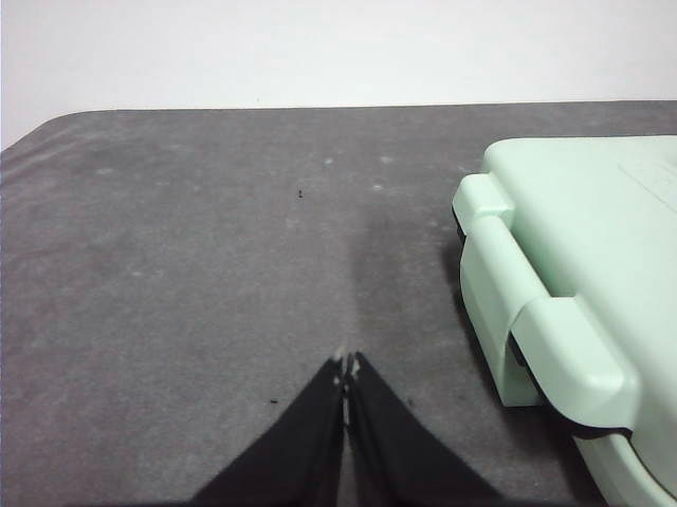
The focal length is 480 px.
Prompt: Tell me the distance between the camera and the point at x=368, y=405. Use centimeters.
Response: 9.2

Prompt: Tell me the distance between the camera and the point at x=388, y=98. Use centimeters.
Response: 68.8

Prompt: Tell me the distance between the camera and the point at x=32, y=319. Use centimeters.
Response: 30.8

